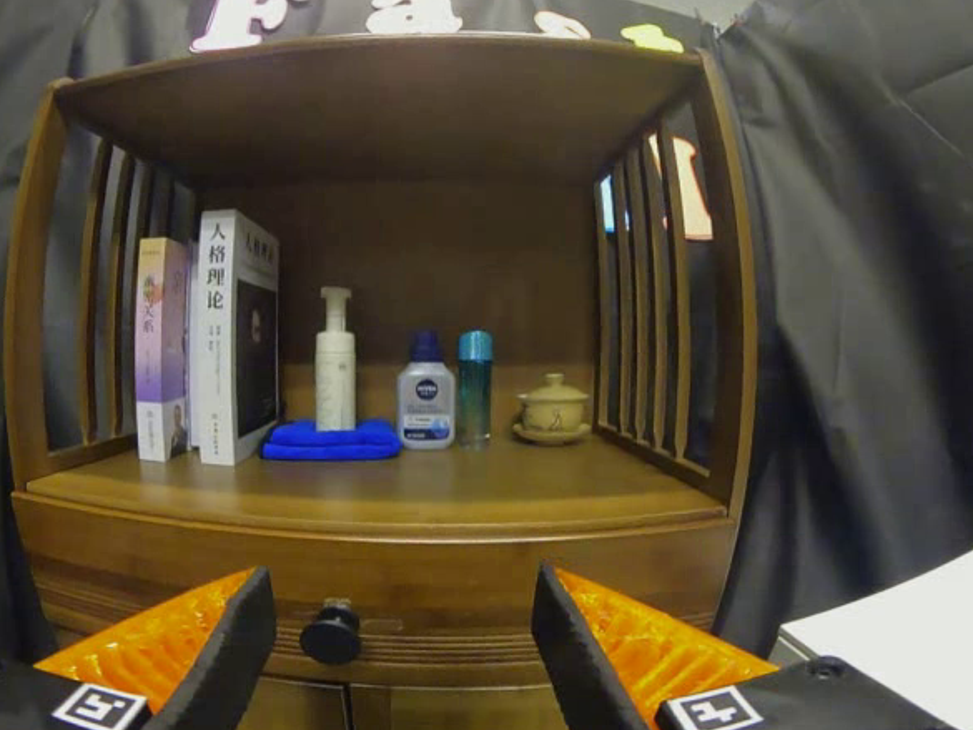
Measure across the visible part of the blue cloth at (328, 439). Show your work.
Real span ≈ 12.8 cm
Endpoints: (266, 439), (398, 439)
Span in pixels = 398 − 266 = 132 px
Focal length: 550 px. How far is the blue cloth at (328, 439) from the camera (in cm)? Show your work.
Distance = focal length × real span ÷ span in pixels = 550 × 12.8 ÷ 132 = 53.3 cm
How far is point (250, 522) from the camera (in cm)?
33.6
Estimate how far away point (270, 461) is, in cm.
49.7
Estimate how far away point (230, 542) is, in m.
0.326
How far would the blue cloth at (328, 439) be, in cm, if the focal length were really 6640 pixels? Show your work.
Distance = focal length × real span ÷ span in pixels = 6640 × 12.8 ÷ 132 = 643.9 cm
